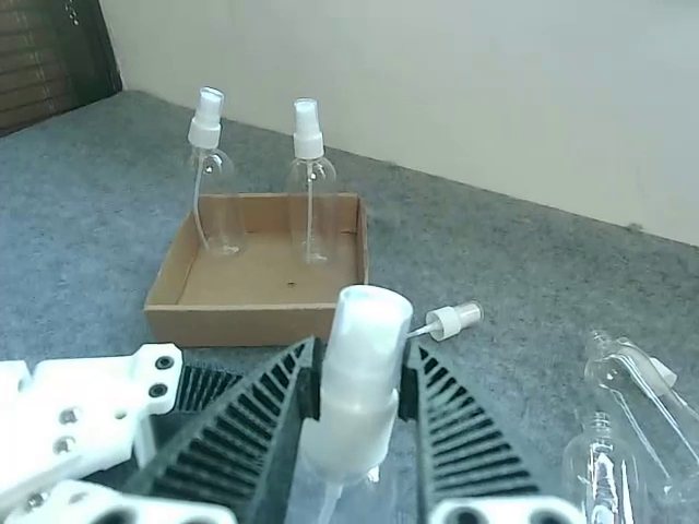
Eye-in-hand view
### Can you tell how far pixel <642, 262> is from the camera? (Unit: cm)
44.2

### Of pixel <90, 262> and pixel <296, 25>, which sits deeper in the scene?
pixel <296, 25>

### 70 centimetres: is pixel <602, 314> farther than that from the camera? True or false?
False.

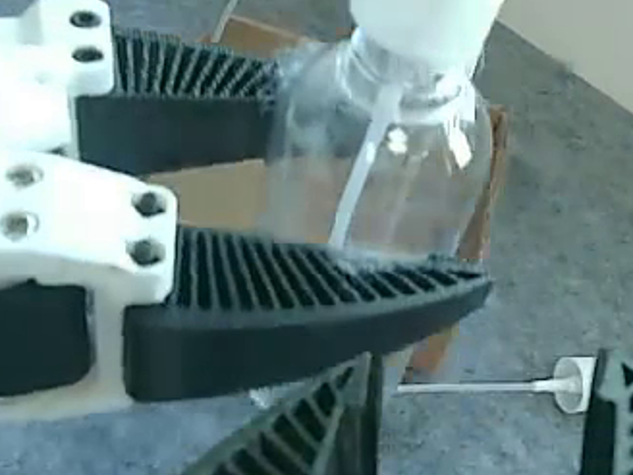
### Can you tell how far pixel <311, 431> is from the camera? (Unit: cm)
11.1

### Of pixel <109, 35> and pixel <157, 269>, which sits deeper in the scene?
pixel <109, 35>

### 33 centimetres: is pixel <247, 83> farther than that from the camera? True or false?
False.

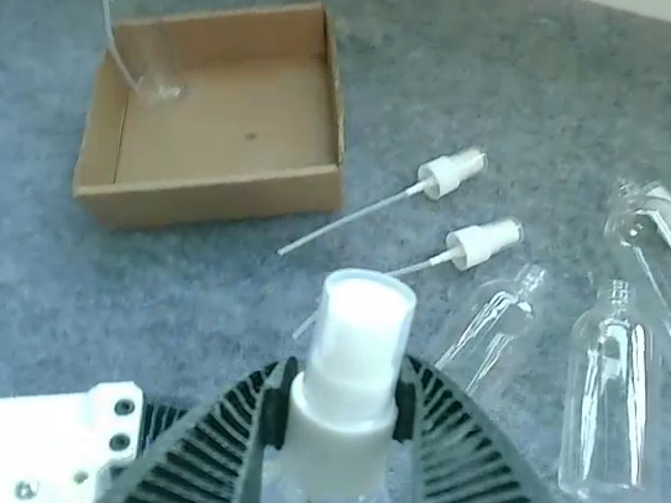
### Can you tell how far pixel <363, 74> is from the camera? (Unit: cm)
41.0

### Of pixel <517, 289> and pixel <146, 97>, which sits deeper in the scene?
pixel <146, 97>

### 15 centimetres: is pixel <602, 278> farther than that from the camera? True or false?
True.

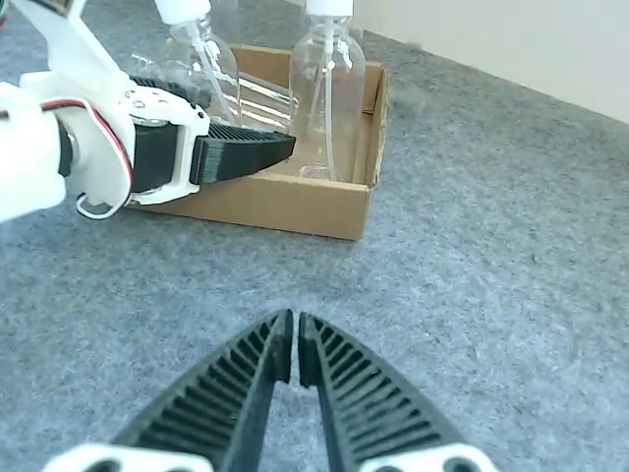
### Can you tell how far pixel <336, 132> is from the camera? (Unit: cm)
25.6

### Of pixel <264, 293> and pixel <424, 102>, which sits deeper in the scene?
pixel <424, 102>

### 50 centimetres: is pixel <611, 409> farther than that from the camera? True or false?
False.

